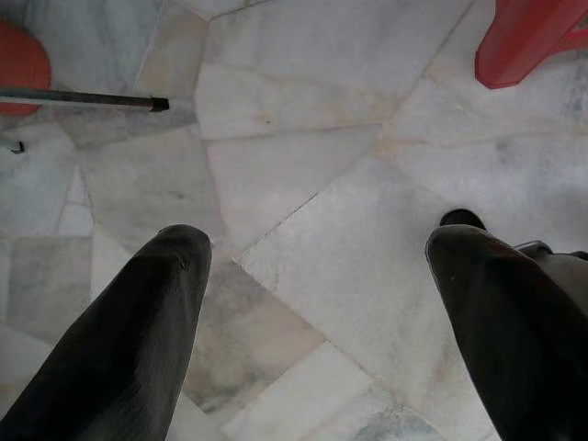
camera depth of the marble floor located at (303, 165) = 26 in.
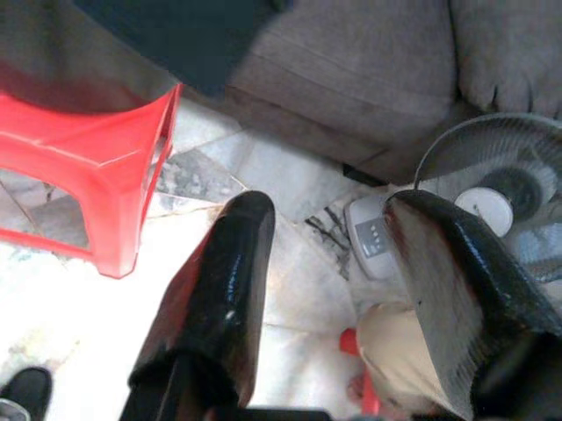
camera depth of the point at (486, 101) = 27 in.
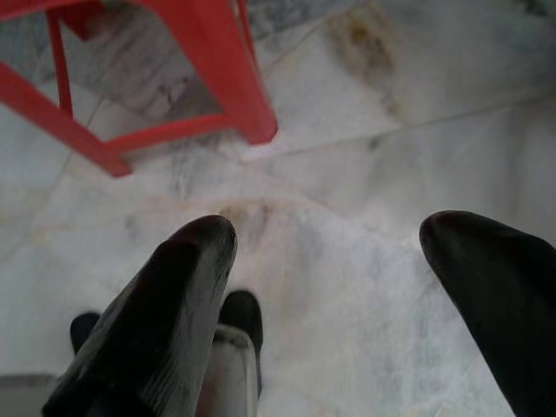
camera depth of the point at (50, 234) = 26 in.
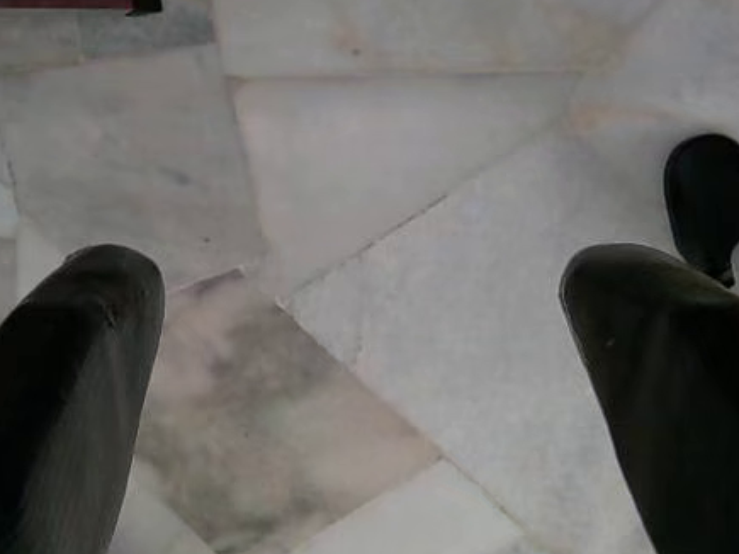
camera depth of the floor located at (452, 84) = 25 in.
